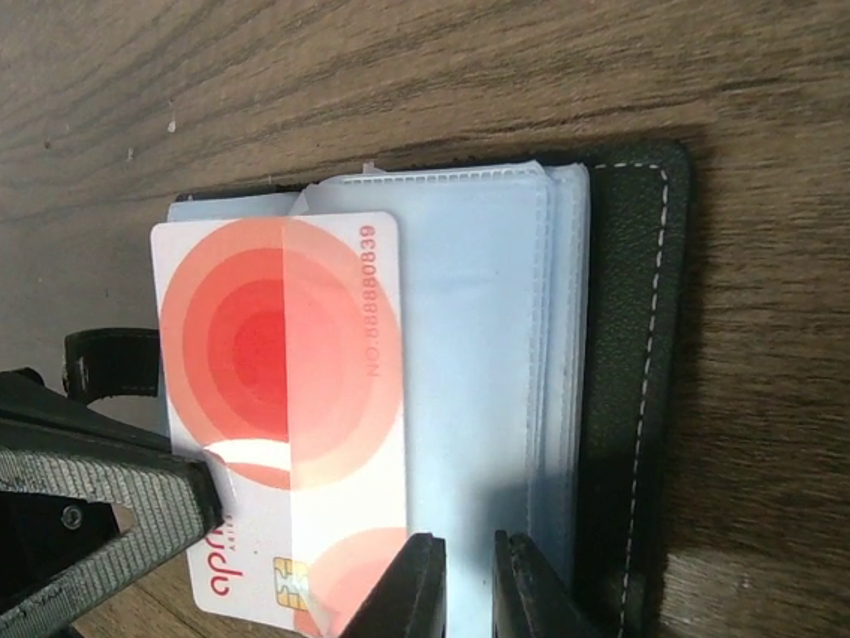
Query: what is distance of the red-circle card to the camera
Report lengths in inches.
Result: 4.3in
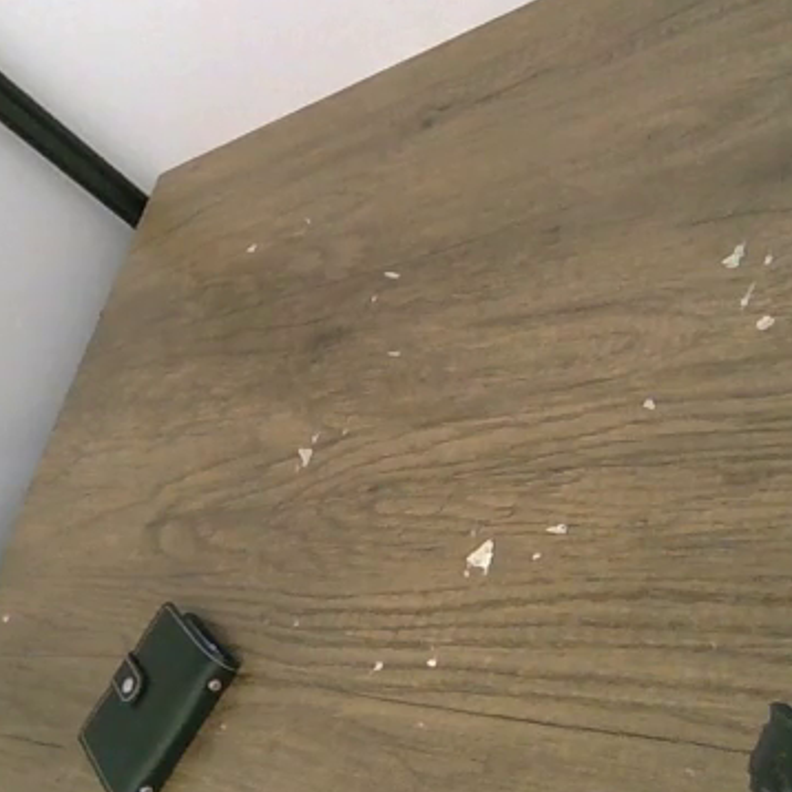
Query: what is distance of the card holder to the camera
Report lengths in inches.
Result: 20.1in
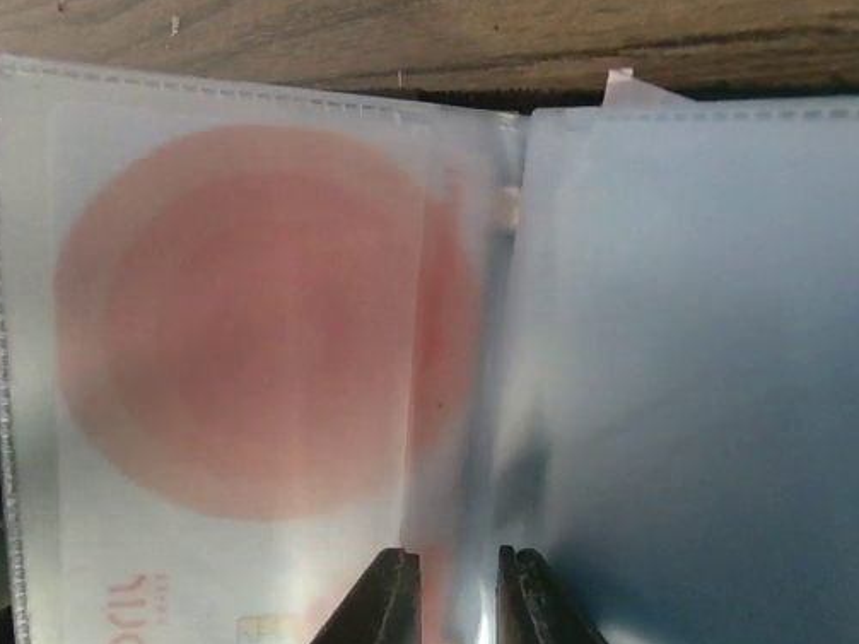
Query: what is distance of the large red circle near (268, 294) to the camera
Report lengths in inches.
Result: 3.3in
